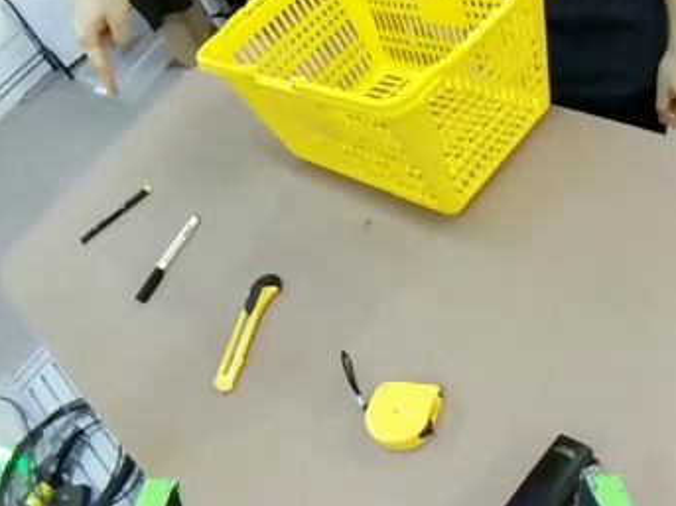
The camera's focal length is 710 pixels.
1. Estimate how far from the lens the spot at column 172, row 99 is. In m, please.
The depth is 1.197 metres.
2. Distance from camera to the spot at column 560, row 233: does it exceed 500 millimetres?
yep
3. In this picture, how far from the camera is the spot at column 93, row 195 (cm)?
I'd estimate 110.4 centimetres.
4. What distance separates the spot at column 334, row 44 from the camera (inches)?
Around 36.1 inches.
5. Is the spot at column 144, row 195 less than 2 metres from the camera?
yep
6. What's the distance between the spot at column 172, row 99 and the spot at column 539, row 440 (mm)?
895 millimetres or so.
